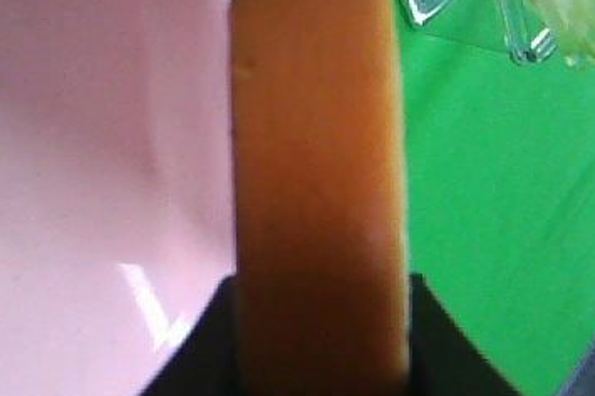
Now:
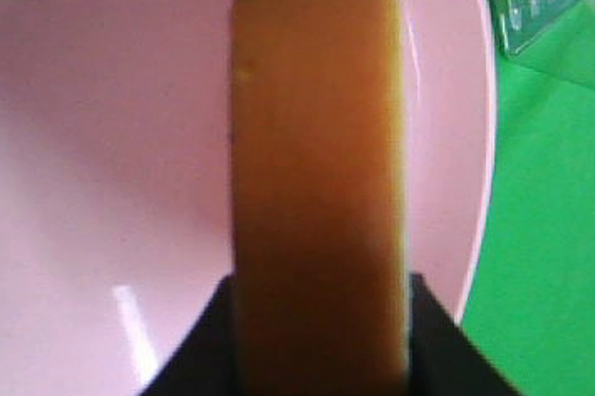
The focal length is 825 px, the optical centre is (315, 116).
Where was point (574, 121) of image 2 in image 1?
[493, 85]
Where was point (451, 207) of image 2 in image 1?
hidden
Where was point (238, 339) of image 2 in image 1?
on the gripper
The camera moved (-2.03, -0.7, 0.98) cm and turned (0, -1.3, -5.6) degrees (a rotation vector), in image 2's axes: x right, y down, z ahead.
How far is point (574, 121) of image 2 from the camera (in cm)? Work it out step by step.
In image 1: (493, 85)
Lens distortion: small
With the camera's turn undone = (493, 85) rotated by (0, 1.3, 5.6) degrees = (515, 103)
Disparity in x = 515 − 574 = -59 px
Pixels from centre = 515 − 315 = 200 px
Depth = (focal length × move right − pixels from centre × move ahead) / disparity = (825 × (-2.03) − 200 × 0.98) / (-59) = (-1674.75 − 196) / (-59) = -1870.75 / (-59) = 31.7 cm
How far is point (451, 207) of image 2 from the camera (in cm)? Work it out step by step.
In image 1: hidden, so can't triangulate
Estimated depth ≈ 23.5 cm
